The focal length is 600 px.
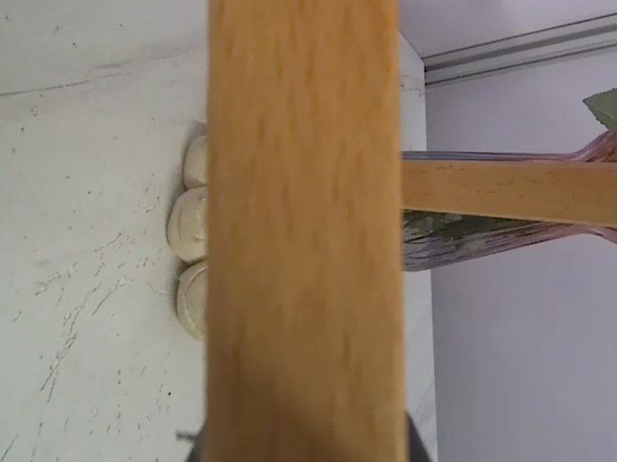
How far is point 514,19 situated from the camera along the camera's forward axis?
671 millimetres

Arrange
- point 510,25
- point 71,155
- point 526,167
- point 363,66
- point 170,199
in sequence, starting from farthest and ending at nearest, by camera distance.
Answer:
1. point 510,25
2. point 170,199
3. point 71,155
4. point 526,167
5. point 363,66

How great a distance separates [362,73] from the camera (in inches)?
2.71

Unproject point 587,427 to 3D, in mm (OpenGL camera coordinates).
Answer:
(277, -176, -635)

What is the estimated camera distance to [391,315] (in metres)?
0.071

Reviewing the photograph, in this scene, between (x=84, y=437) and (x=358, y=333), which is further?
(x=84, y=437)

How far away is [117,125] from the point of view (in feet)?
0.975

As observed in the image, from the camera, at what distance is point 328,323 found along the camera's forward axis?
7.1 cm

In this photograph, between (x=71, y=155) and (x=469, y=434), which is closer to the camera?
(x=71, y=155)

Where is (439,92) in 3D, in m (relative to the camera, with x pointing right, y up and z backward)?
(0.170, 0.169, -0.753)

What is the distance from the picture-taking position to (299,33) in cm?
6.8

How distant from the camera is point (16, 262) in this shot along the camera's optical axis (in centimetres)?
25.0

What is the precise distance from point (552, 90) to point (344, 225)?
69.6 centimetres

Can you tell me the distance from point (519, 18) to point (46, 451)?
62.1cm

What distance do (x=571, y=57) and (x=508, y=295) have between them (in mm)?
271

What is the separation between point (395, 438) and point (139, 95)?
272 millimetres

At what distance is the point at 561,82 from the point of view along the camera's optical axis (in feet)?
2.240

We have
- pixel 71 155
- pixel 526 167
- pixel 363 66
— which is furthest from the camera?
pixel 71 155

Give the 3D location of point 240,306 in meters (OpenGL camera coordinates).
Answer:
(-0.008, -0.007, -0.071)

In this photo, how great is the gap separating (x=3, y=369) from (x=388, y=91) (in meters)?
0.226

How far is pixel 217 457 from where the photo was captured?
71 millimetres

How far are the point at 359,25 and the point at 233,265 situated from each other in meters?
0.030
